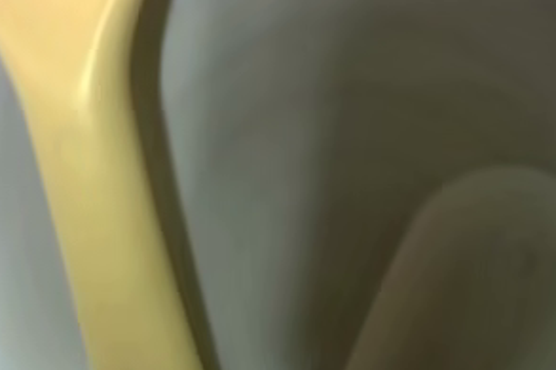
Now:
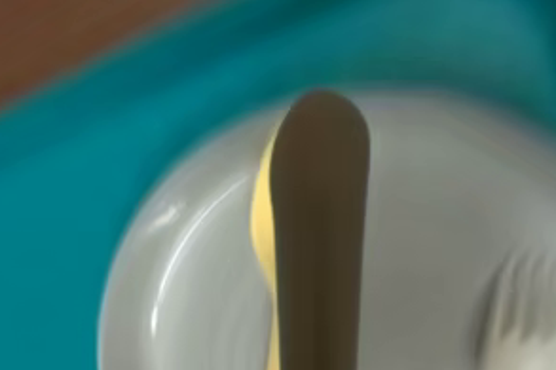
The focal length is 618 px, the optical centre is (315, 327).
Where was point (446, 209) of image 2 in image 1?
out of view
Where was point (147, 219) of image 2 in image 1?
out of view
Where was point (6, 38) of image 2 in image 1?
out of view
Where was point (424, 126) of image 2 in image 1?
out of view
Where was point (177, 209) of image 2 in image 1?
out of view
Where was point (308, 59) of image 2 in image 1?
out of view
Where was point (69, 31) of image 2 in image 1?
out of view
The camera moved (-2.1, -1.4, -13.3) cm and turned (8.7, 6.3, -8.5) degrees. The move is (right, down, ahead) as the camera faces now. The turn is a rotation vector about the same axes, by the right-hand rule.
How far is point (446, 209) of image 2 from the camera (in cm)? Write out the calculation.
Same point in image 1: out of view, so can't triangulate
Depth ≈ 19.2 cm
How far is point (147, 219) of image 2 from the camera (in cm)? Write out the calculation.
Same point in image 1: out of view, so can't triangulate
Depth ≈ 20.6 cm
